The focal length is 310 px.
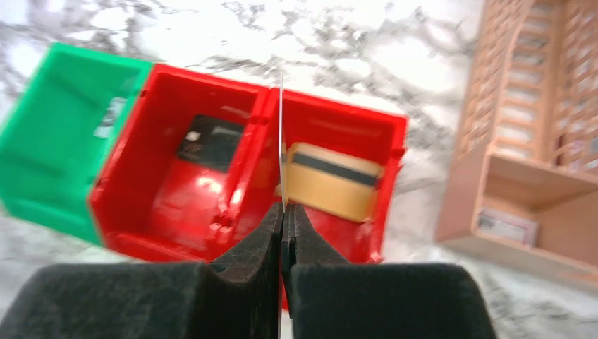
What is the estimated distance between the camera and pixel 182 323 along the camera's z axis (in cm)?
3.0

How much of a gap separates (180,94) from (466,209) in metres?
0.282

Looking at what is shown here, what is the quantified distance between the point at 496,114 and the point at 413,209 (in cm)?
11.4

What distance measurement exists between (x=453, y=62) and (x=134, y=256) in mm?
392

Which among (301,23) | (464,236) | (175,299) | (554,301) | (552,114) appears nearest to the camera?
(175,299)

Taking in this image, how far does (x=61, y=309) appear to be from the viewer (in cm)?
3.1

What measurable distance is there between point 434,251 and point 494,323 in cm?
7.6

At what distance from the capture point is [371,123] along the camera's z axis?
0.256m

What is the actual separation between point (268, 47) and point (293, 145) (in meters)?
0.146

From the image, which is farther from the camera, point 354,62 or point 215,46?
point 215,46

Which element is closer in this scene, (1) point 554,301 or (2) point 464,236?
(2) point 464,236

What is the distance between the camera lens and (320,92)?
13.84 inches

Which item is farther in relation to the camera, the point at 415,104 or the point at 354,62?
the point at 354,62

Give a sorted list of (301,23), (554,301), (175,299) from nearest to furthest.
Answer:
(175,299), (554,301), (301,23)

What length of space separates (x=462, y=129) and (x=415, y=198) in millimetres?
85

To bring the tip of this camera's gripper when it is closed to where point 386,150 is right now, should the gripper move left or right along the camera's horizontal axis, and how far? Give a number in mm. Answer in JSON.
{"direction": "right", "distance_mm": 82}

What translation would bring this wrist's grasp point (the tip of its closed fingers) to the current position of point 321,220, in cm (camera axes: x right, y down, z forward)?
(2.7, 3.0, 15.4)

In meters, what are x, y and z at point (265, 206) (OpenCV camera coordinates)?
(-0.035, 0.034, 0.298)

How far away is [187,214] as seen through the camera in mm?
322

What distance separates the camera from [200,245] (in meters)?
0.311

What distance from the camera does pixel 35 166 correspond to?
316 mm

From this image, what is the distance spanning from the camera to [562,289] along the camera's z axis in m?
0.267

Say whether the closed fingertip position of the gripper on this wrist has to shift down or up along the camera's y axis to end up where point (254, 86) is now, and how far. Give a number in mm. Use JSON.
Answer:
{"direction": "up", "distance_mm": 93}

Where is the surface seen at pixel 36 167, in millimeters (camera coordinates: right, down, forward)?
(-279, -5, 318)

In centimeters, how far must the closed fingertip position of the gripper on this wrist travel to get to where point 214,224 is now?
10.8

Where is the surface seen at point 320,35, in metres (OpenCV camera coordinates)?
(0.024, -0.168, 0.376)

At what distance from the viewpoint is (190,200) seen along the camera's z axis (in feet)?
1.068
